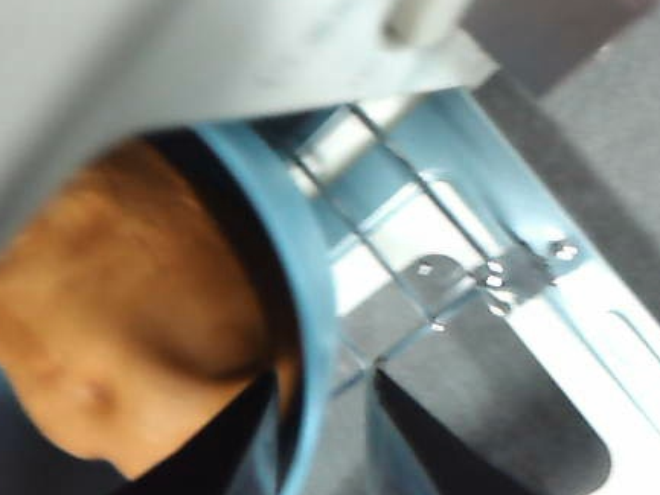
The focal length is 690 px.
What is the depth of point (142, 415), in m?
0.137
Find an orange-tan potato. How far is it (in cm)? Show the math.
Position in the image: (125, 332)
Edges: (14, 389), (226, 243)
Span in the image = √((226 - 14)² + (389 - 243)²) = 257 px
True span ≈ 5.3 cm
Depth = focal length · true span / span in the image = 690 · 5.3 / 257 = 14.2 cm
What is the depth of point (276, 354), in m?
0.144
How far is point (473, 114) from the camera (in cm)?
20.4
